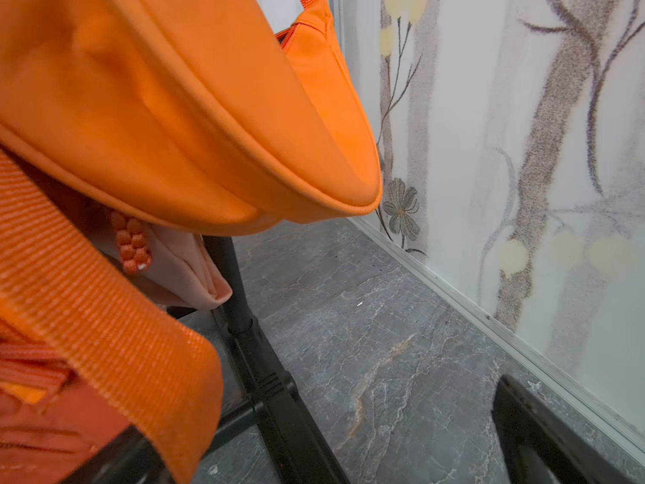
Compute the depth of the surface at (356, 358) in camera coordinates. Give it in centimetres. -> 30.1 centimetres
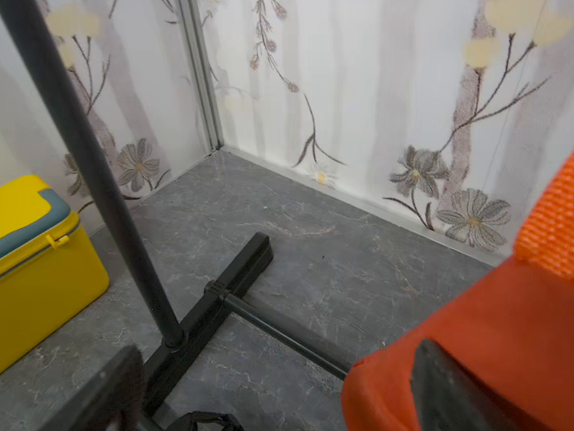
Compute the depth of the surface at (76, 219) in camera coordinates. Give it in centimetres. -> 44.3 centimetres
